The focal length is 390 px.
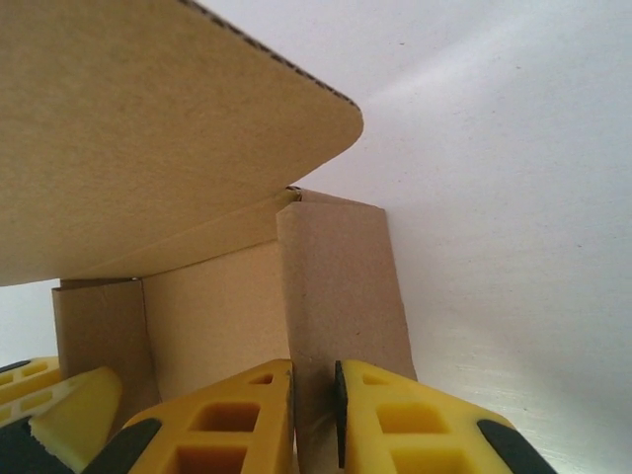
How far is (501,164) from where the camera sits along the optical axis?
0.329 ft

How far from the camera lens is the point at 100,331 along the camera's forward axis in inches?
7.82

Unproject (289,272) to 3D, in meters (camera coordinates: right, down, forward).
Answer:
(-0.007, 0.008, 0.092)

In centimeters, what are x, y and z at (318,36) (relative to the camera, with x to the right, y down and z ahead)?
(0.0, -7.2, 13.8)

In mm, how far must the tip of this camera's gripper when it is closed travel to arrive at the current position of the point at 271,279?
63

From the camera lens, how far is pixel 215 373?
180 mm

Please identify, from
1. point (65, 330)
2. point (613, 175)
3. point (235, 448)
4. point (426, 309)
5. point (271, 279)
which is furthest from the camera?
point (65, 330)

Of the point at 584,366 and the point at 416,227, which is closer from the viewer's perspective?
the point at 584,366

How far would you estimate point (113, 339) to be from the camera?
20.3cm

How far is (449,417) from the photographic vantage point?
0.07m

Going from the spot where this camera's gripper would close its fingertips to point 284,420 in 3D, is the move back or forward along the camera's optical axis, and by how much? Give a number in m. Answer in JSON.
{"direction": "back", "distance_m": 0.028}

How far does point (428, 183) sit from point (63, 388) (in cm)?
18.1

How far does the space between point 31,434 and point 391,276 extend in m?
0.15

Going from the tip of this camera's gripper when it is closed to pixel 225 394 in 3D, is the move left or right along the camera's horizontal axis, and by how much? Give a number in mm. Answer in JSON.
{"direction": "left", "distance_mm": 19}

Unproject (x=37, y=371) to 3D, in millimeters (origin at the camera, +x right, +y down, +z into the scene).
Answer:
(-143, 69, 194)

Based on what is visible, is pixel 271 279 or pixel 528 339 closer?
pixel 528 339

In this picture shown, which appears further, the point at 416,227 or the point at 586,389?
the point at 416,227

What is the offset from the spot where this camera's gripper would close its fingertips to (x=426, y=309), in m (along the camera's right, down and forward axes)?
(0.031, -0.014, 0.019)

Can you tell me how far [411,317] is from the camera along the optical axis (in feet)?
0.38

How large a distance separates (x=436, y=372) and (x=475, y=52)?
0.09 m

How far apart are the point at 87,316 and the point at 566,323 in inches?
8.10

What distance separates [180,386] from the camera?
0.20 metres

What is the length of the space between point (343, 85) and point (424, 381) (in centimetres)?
9.9

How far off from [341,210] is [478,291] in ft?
0.14

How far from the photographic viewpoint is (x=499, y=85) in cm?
10.1

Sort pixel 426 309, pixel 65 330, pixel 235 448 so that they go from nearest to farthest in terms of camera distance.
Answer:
1. pixel 235 448
2. pixel 426 309
3. pixel 65 330

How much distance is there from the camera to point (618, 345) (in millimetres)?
85
